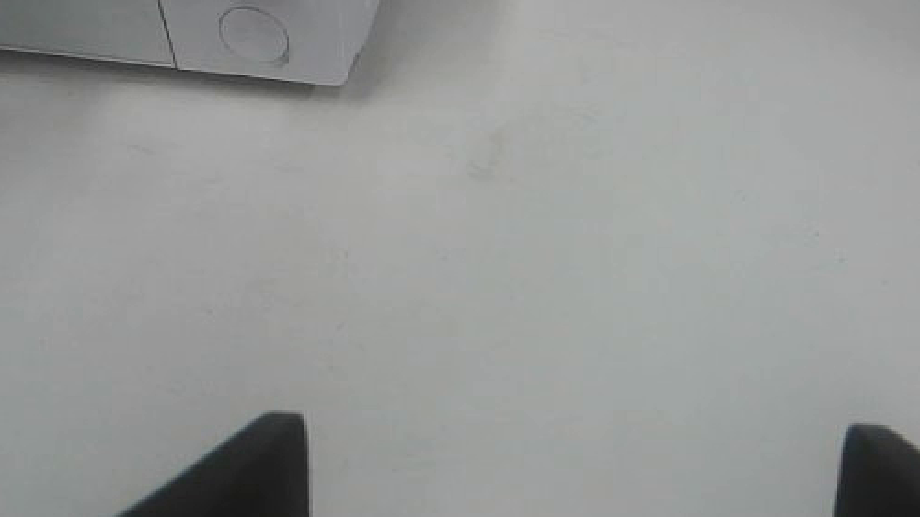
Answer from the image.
sideways and up-down TCP shift to the round button at pixel (254, 34): Left by 16.5 cm, up by 0.2 cm.
forward fingertip travel left to the round button at pixel (254, 34): 39.5 cm.
